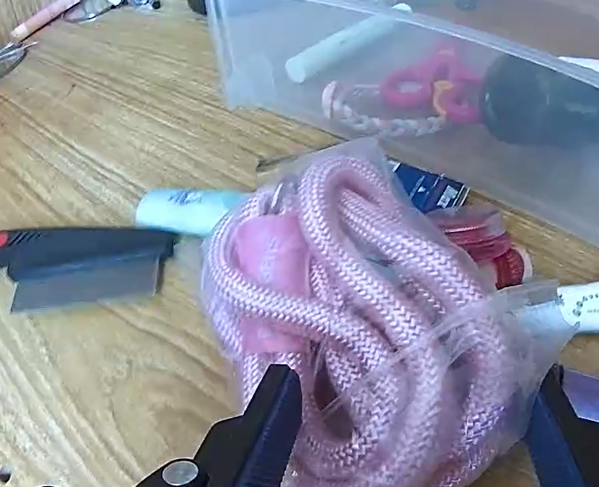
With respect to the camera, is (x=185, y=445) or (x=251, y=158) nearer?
(x=185, y=445)

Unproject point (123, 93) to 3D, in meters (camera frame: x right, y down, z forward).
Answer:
(-0.117, -0.095, 0.296)

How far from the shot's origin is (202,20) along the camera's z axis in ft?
1.188

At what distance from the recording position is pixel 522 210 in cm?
18.9

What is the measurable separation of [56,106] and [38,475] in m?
0.245

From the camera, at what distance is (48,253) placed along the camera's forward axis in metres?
0.194

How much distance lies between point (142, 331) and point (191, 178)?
0.083 metres

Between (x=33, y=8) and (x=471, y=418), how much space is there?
0.523 m

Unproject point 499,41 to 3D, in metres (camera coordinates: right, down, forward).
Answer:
(0.065, -0.069, 0.146)

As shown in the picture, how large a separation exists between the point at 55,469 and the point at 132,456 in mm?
31

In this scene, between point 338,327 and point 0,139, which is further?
point 0,139

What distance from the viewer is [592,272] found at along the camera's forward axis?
0.168 metres

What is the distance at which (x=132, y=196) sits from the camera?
8.90 inches

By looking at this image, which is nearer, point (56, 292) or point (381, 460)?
point (381, 460)

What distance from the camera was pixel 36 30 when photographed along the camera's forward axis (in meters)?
0.419

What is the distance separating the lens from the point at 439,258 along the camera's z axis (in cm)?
11.9

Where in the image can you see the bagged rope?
(369, 319)

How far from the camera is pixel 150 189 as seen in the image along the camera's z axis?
227 millimetres
